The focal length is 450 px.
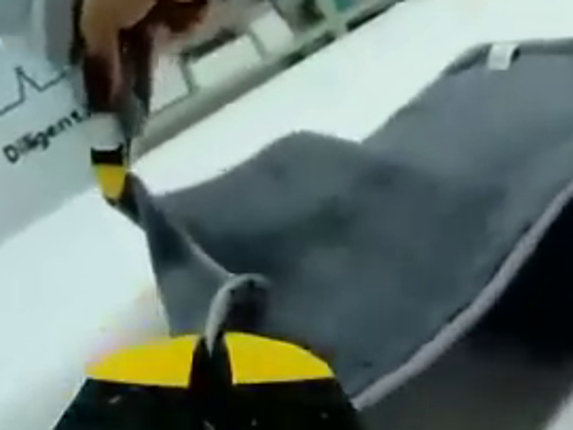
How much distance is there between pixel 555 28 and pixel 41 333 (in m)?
0.710

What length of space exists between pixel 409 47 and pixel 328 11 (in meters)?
2.003

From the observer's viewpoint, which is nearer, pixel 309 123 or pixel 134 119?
pixel 134 119

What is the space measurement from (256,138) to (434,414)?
58.0 centimetres

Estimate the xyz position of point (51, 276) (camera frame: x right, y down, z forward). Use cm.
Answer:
(-30.9, 9.2, 54.8)

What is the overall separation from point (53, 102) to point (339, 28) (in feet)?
5.886

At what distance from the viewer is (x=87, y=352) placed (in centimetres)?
33.8

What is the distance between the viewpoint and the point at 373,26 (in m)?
1.231

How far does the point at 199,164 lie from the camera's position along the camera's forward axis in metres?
0.732

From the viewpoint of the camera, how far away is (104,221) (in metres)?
0.673

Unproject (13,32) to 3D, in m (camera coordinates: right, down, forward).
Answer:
(-0.166, -0.108, 0.224)

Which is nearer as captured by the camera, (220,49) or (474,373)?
(474,373)

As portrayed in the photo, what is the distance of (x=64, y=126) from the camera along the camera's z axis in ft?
7.828

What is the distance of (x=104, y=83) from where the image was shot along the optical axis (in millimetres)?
254

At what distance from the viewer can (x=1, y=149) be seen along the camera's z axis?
2.196 metres

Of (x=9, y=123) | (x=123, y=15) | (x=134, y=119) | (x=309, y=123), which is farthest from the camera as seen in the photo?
(x=9, y=123)

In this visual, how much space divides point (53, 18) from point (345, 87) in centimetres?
57.9

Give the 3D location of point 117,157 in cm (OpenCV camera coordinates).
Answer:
(-12.3, -4.0, 31.3)

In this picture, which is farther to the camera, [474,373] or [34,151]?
[34,151]

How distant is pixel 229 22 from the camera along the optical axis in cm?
286.2

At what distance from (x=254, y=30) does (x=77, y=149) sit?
130.9 centimetres

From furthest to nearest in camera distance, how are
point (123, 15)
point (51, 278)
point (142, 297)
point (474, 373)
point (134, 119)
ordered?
point (51, 278), point (142, 297), point (134, 119), point (123, 15), point (474, 373)

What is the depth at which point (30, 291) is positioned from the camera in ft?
1.736
